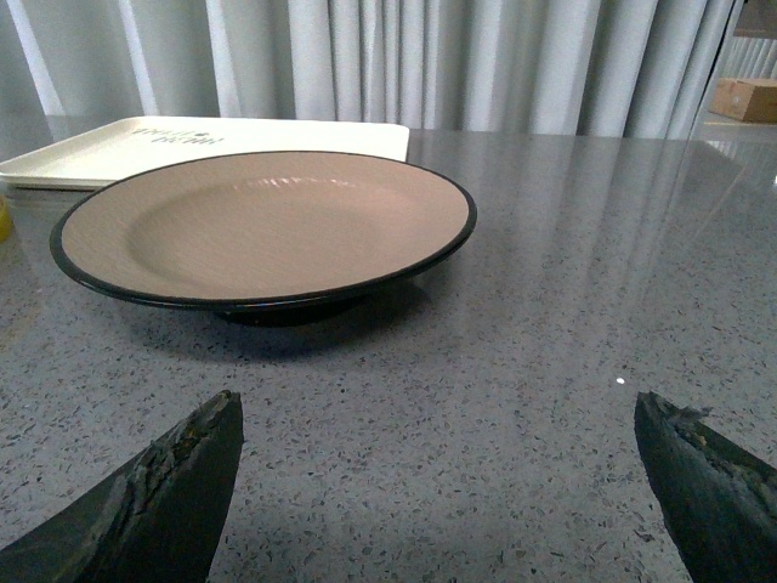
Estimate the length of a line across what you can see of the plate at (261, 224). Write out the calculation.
Actual span ~ 20.0 cm
Edge pixels: (50, 239), (468, 239)
Span in pixels = 468 - 50 = 418 px
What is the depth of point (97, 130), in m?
0.597
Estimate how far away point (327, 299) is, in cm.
18.8
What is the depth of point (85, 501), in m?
0.067
